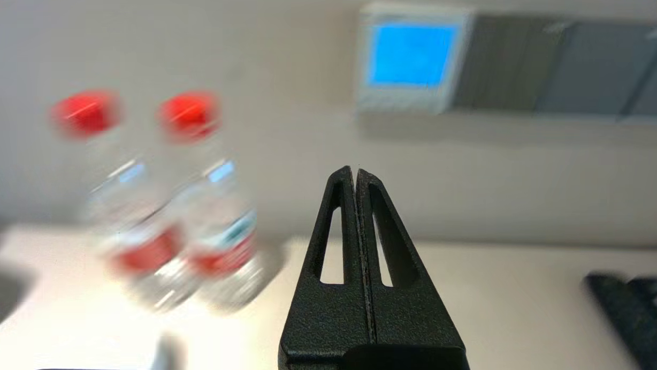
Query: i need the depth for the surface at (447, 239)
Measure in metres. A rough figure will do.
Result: 0.46 metres
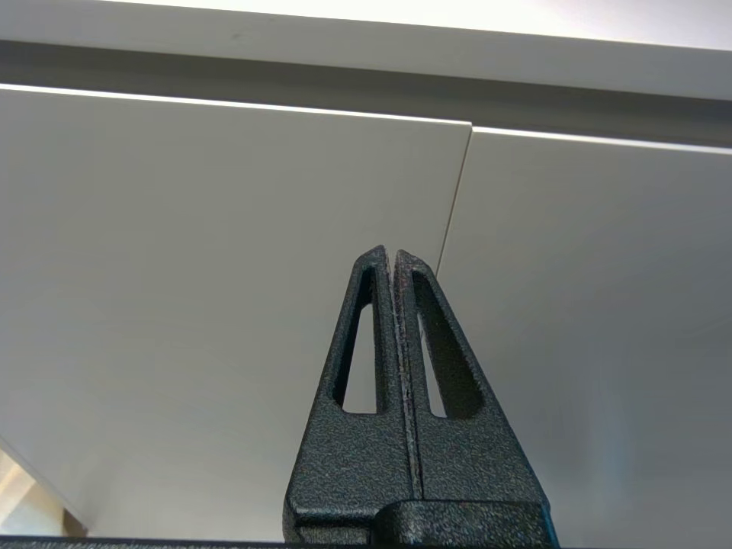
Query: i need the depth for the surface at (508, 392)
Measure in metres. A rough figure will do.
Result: 0.37 metres
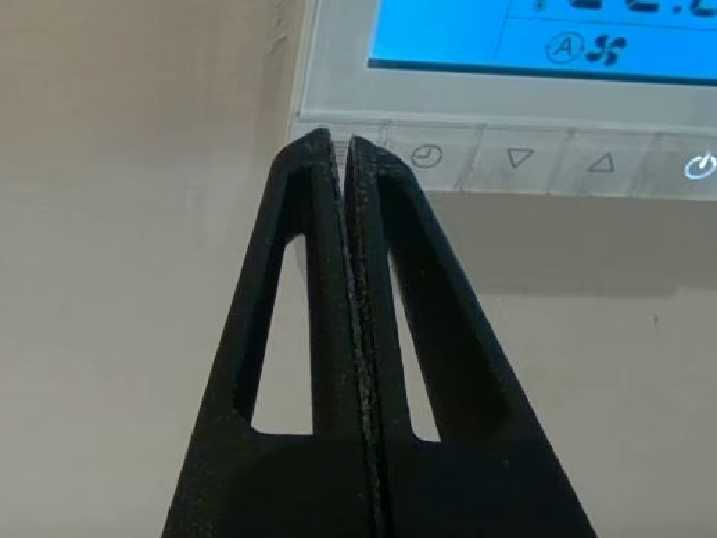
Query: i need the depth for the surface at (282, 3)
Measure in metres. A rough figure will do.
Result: 0.14 metres
